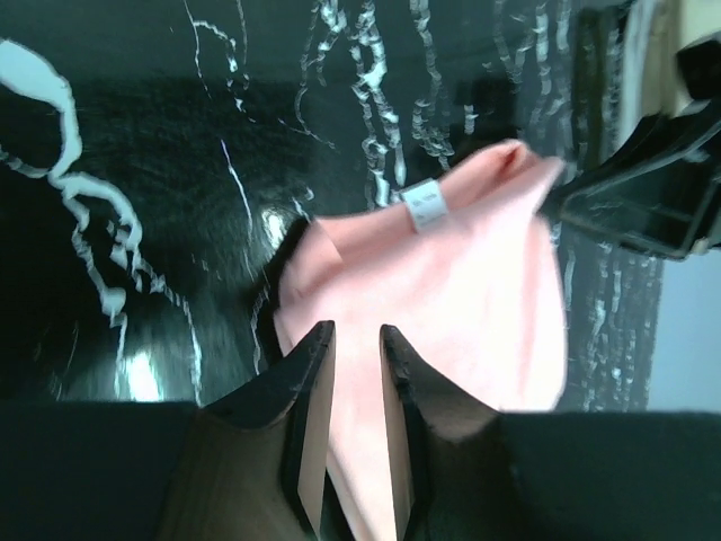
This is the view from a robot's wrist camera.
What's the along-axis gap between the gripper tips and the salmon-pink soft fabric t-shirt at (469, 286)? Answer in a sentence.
The salmon-pink soft fabric t-shirt lies ahead of the gripper tips, along the gripper axis, by 3 in.
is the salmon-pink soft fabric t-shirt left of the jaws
no
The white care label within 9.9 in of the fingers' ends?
yes
